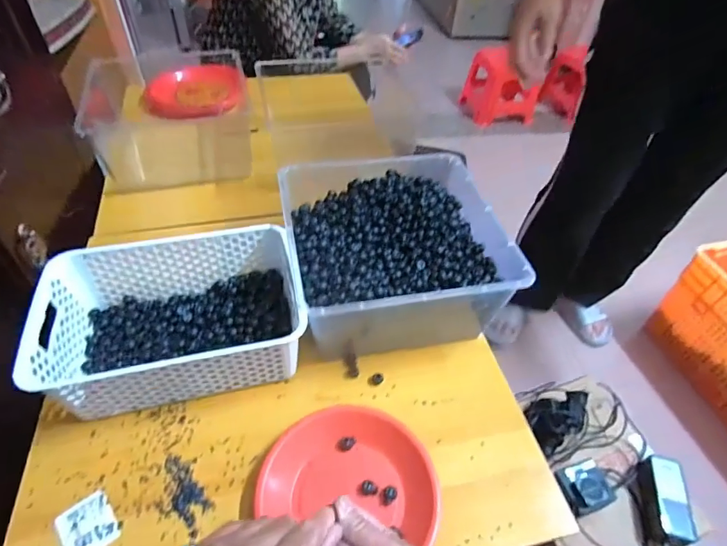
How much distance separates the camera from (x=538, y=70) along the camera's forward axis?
73.2 cm

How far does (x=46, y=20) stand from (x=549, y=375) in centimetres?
172.3

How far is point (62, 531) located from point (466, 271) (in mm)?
552

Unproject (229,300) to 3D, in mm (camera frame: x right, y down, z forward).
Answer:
(-194, 40, 636)

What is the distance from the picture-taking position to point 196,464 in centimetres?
51.1

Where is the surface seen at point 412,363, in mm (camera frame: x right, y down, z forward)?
(68, 127, 616)

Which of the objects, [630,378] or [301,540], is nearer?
[301,540]

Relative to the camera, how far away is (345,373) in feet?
1.968

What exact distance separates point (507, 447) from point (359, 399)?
19.3cm

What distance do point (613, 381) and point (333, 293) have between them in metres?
0.970

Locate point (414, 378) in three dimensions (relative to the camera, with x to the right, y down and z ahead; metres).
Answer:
(0.069, 0.143, 0.601)

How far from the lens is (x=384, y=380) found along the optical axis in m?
0.596

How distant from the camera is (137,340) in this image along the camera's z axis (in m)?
0.603

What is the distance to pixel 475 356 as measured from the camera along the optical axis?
62.9cm

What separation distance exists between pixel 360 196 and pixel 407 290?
0.598ft

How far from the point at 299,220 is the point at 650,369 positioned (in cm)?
123.8

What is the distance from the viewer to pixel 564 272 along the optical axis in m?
1.220

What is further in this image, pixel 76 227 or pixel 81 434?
pixel 76 227

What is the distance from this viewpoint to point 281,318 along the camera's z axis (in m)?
0.620

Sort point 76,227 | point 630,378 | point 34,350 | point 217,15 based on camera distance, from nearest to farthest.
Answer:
point 34,350
point 76,227
point 630,378
point 217,15

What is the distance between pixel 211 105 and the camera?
1.074 metres

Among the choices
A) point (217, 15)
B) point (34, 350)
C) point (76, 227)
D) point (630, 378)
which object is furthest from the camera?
point (217, 15)

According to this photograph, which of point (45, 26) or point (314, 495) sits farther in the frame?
point (45, 26)
